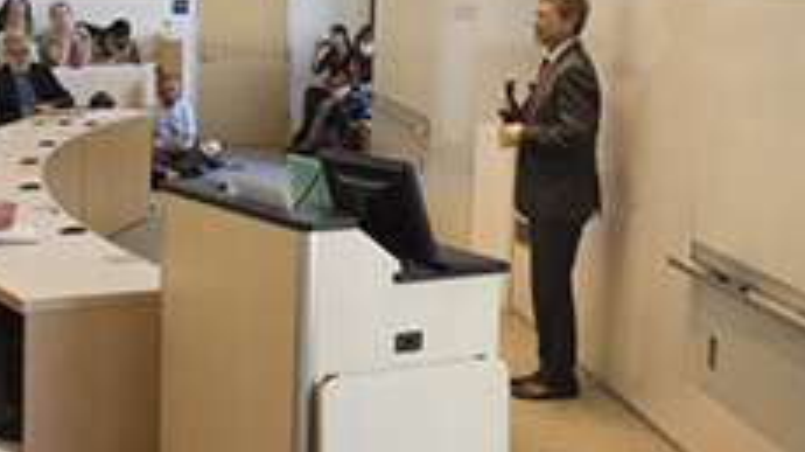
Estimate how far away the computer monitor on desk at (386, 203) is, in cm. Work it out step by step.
Opposite edges: (320, 155), (438, 265)
Real size ≈ 41.0 cm
Apparent size = √((438 − 320)² + (265 − 155)²) = 161 px
Focal length ≈ 1360 px
Depth = focal length × real size ÷ apparent size = 1360 × 41.0 ÷ 161 = 346.3 cm
